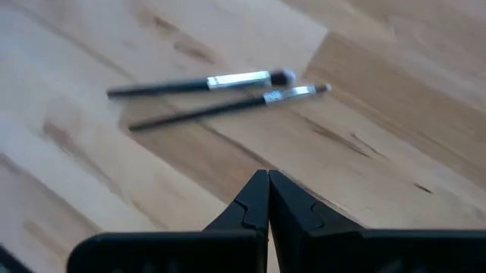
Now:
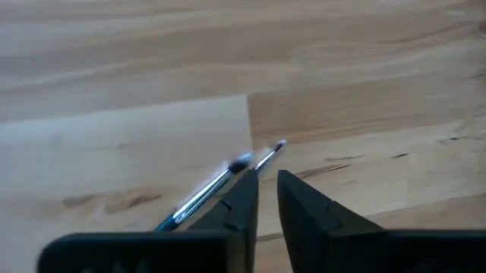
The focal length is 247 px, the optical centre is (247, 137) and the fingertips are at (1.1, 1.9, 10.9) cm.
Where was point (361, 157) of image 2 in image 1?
[385, 159]
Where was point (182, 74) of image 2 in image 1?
out of view
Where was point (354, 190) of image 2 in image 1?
[356, 181]
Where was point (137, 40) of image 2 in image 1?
out of view
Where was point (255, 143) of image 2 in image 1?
[306, 73]
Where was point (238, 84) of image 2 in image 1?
[329, 16]
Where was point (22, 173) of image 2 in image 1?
out of view
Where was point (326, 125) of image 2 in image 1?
[375, 104]
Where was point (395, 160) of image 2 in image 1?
[414, 187]
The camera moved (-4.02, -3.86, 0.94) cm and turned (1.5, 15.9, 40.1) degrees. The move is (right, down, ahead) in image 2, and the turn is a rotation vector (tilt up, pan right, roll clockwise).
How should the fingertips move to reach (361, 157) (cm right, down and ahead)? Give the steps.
In image 1: (385, 159)
Lens distortion: small
With the camera's turn undone = (385, 159) rotated by (-1.5, -15.9, -40.1) degrees = (296, 100)
Disparity in x = 296 - 361 = -65 px
Pixels from centre = 296 - 247 = 49 px
Depth = (focal length × move right - pixels from centre × move ahead) / disparity = (247 × (-4.02) - 49 × 0.94) / (-65) = (-992.94 - 46.06) / (-65) = -1039 / (-65) = 16.0 cm
Right of the camera = (x - centre x) × depth / focal length = (361 - 247) × 16.0 / 247 = 7.4 cm
Down from the camera = (y - centre y) × depth / focal length = (157 - 137) × 16.0 / 247 = 1.3 cm
Offset = (right, down, depth) - fingertips = (7.4, 1.3, 16.0) - (1.1, 1.9, 10.9) = (6.3, -0.6, 5.1) cm
Would the fingertips close on that exact spot? no
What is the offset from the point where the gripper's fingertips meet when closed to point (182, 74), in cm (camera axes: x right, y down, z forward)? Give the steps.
In image 1: out of view, so can't triangulate
Estimated depth ≈ 13.1 cm
Right of the camera = (x - centre x) × depth / focal length = (182 - 247) × 13.1 / 247 = -3.4 cm
Down from the camera = (y - centre y) × depth / focal length = (74 - 137) × 13.1 / 247 = -3.3 cm
Offset = (right, down, depth) - fingertips = (-3.4, -3.3, 13.1) - (1.1, 1.9, 10.9) = (-4.5, -5.2, 2.2) cm
Would the fingertips close on that exact spot? no
